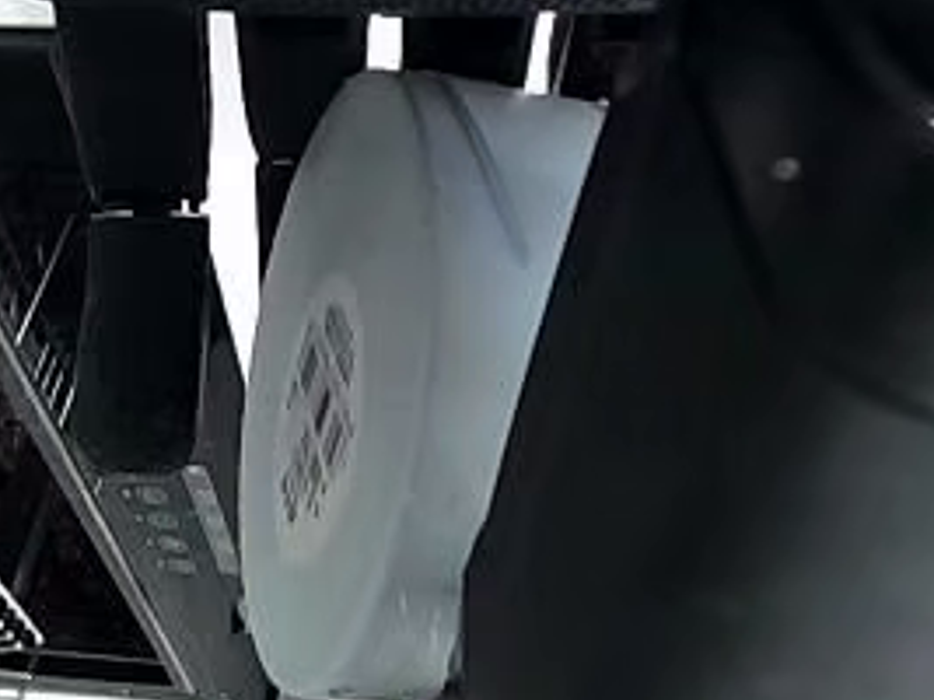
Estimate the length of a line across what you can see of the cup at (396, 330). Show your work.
Actual size ≈ 6.0 cm
Edge pixels: (295, 696), (467, 79)
Size in pixels = sqrt((467 - 295)^2 + (696 - 79)^2) = 641 px
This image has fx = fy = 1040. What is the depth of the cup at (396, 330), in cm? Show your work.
Depth = focal length * actual size / size in pixels = 1040 * 6.0 / 641 = 9.7 cm
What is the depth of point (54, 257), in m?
0.409
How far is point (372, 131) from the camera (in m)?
0.099
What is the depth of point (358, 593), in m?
0.088
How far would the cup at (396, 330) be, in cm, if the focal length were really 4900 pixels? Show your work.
Depth = focal length * actual size / size in pixels = 4900 * 6.0 / 641 = 45.9 cm
